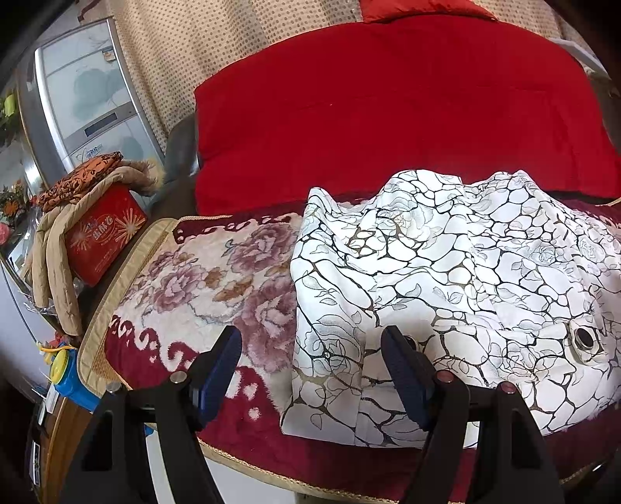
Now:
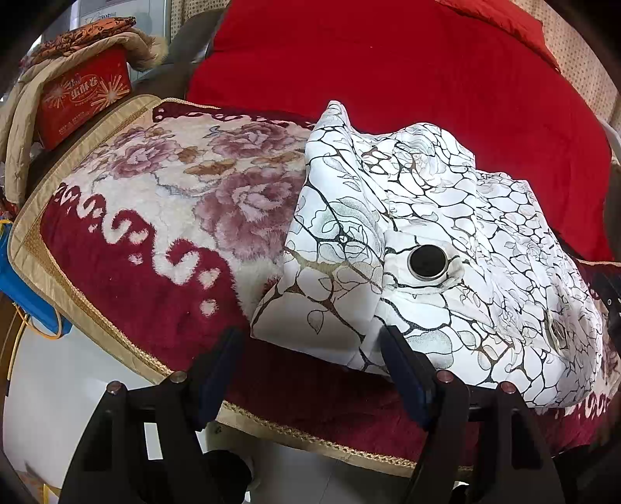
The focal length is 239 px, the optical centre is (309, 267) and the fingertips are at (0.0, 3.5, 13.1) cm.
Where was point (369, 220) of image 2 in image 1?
[346, 330]
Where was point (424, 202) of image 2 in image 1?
[412, 270]
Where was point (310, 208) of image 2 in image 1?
[302, 330]
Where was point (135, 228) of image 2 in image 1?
[187, 358]
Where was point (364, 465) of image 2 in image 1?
out of view
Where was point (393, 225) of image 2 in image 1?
[376, 319]
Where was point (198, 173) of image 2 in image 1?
[225, 299]
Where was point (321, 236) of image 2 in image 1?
[313, 353]
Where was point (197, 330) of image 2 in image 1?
[250, 429]
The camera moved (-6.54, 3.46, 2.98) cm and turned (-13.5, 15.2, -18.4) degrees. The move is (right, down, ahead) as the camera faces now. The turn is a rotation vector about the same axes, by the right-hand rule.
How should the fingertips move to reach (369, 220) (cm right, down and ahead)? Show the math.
Same point in image 1: (346, 330)
Lens distortion: small
Without the rotation = (346, 330) rotated by (13.5, -15.2, 18.4) degrees = (271, 271)
Disparity in x = 271 − 369 = -98 px
Pixels from centre = 271 − 309 = -38 px
Depth = (focal length × move right − pixels from centre × move ahead) ÷ disparity = (239 × (-6.54) − (-38) × 2.98) ÷ (-98) = (-1563.06 − (-113.24)) ÷ (-98) = -1449.82 ÷ (-98) = 14.8 cm
Right of the camera ≈ 3.9 cm
Down from the camera ≈ -3.0 cm
Offset = (right, down, depth) − fingertips = (3.9, -3.0, 14.8) − (0.0, 3.5, 13.1) = (3.9, -6.5, 1.7) cm
Would the fingertips close on that exact spot? no
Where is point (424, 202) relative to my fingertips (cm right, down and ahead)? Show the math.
Same point in image 1: (412, 270)
Lens distortion: too large to triangulate
Depth ≈ 20.1 cm
Right of the camera ≈ 10.8 cm
Down from the camera ≈ -6.1 cm
Offset = (right, down, depth) − fingertips = (10.8, -6.1, 20.1) − (0.0, 3.5, 13.1) = (10.8, -9.6, 7.0) cm
Would the fingertips close on that exact spot? no
